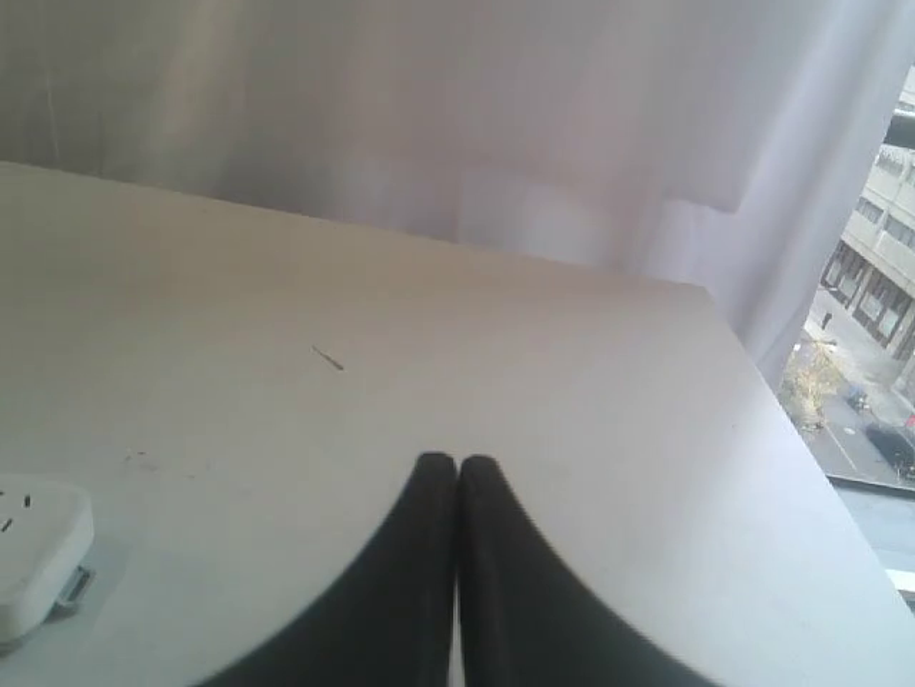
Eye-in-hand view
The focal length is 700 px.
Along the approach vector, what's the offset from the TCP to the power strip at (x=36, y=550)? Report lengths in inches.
The power strip at (x=36, y=550): 5.0 inches.
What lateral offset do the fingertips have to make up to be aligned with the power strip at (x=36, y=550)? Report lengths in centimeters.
Probably 16.0 centimeters left.
